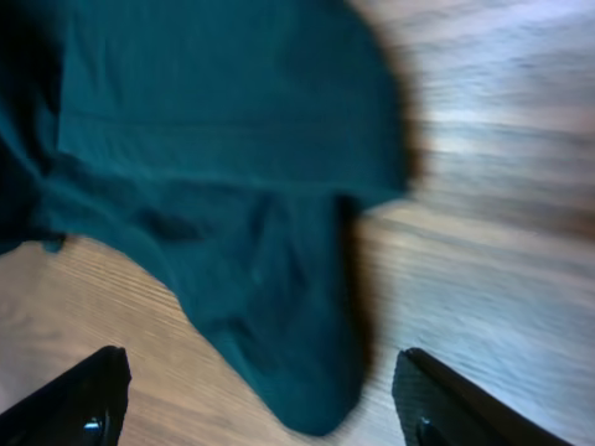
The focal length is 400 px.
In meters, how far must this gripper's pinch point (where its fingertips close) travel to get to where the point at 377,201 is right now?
0.075

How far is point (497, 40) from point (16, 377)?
0.482m

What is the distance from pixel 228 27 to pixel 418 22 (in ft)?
0.238

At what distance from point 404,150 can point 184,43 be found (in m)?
0.105

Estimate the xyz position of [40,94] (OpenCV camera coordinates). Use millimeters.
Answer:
(-161, -80, 236)

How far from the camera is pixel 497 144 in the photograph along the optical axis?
0.123 m

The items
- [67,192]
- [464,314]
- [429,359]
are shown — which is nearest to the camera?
[429,359]

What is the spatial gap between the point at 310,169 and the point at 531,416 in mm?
111

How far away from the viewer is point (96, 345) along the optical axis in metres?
0.279

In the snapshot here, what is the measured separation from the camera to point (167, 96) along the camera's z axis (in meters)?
0.179

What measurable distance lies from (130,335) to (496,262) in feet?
0.712

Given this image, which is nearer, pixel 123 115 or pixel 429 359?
pixel 429 359

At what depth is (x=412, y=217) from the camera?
0.142 metres

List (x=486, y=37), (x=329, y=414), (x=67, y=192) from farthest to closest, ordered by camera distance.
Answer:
(x=67, y=192) → (x=329, y=414) → (x=486, y=37)

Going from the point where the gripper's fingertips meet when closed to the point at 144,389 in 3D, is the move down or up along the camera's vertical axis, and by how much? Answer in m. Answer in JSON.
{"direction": "down", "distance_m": 0.077}

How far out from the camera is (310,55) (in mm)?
140

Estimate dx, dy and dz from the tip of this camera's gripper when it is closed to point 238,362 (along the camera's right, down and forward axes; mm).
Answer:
(-18, 30, 90)

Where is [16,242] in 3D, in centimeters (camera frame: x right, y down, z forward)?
(-20.0, 1.4, 26.8)

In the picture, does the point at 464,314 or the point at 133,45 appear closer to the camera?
the point at 464,314

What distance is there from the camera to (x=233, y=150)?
16.4cm

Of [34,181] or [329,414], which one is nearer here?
[329,414]

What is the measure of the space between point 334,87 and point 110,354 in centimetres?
10.7

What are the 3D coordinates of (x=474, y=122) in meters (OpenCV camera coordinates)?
(0.052, -0.030, 0.125)

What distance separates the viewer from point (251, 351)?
0.180 m

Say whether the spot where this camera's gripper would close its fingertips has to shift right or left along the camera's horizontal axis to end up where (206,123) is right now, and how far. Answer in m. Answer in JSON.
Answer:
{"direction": "left", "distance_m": 0.030}

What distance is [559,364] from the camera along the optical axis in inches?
5.13

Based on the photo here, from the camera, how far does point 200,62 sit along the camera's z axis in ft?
0.545
